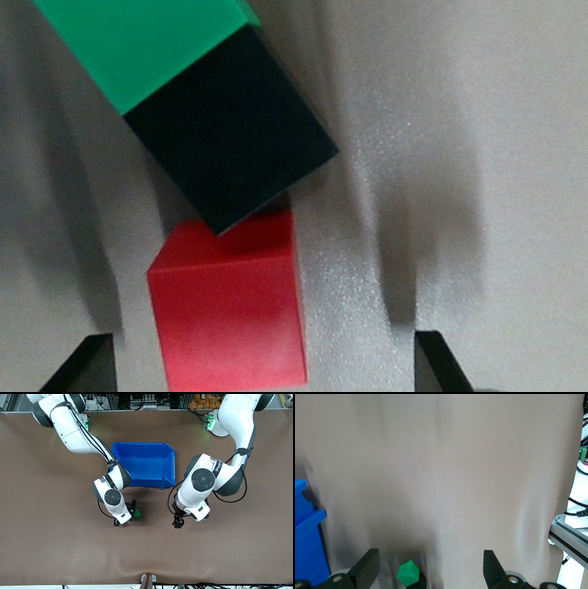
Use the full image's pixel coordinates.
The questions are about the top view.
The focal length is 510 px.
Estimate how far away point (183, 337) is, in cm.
11.9
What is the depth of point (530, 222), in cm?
15.1
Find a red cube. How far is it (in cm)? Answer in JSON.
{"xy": [226, 305], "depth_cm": 11.7}
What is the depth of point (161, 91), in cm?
10.6
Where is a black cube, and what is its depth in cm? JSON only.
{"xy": [231, 135], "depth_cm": 10.8}
